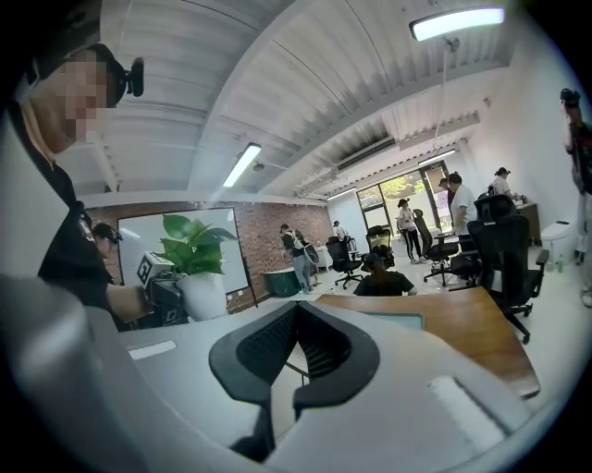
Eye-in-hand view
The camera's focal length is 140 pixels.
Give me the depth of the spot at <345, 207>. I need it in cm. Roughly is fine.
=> 536 cm
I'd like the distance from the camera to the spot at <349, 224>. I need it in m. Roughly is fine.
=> 5.34 m
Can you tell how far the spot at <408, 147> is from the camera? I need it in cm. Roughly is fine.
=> 248 cm
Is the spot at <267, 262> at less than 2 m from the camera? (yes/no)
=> no
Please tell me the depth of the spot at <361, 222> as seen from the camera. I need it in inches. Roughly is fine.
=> 200 in
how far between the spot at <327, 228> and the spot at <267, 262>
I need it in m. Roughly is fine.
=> 3.24 m
